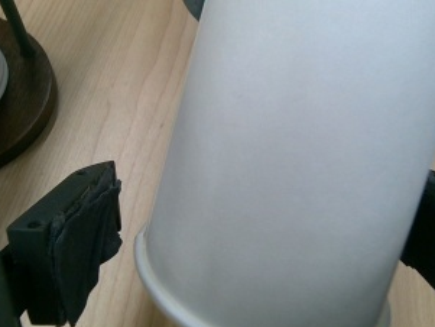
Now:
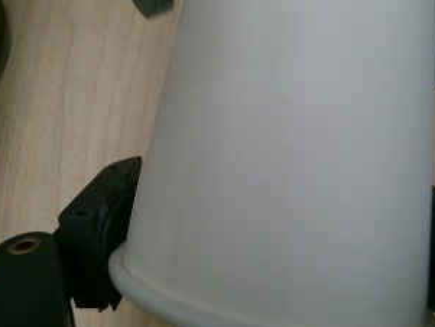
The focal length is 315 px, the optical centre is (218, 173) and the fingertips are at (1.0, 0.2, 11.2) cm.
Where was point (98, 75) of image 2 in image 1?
[124, 146]
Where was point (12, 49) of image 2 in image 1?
[57, 121]
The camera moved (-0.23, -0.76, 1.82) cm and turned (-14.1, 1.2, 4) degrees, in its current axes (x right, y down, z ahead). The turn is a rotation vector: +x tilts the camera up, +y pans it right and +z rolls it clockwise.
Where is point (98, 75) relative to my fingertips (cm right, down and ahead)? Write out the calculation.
In image 1: (124, 146)
Lens distortion: small
Without the rotation = (124, 146) rotated by (14.1, -1.2, -4) degrees = (107, 72)
Parallax in x = 107 - 98 = 9 px, too small to triangulate
Depth by eye ~ 15.0 cm
Right of the camera = (x - centre x) * depth / focal length = (98 - 218) * 15.0 / 315 = -5.7 cm
Down from the camera = (y - centre y) * depth / focal length = (75 - 173) * 15.0 / 315 = -4.7 cm
Offset = (right, down, depth) - fingertips = (-5.7, -4.7, 15.0) - (1.0, 0.2, 11.2) = (-6.7, -4.9, 3.8) cm
If I closed now, would that point be between the fingertips? no
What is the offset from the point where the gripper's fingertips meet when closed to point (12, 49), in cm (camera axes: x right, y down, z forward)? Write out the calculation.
In image 1: (57, 121)
Lens distortion: small
Without the rotation = (57, 121) rotated by (14.1, -1.2, -4) degrees = (30, 48)
Parallax in x = 30 - 12 = 18 px
Pixels from centre = 30 - 218 = -188 px
Depth = (focal length * move right - pixels from centre * move ahead) / parallax = (315 * (-0.23) - (-188) * 1.82) / 18 = (-72.45 - (-342.16)) / 18 = 269.71 / 18 = 15.0 cm
Right of the camera = (x - centre x) * depth / focal length = (12 - 218) * 15.0 / 315 = -9.8 cm
Down from the camera = (y - centre y) * depth / focal length = (49 - 173) * 15.0 / 315 = -5.9 cm
Offset = (right, down, depth) - fingertips = (-9.8, -5.9, 15.0) - (1.0, 0.2, 11.2) = (-10.8, -6.1, 3.8) cm
If I closed now, would that point be between the fingertips? no
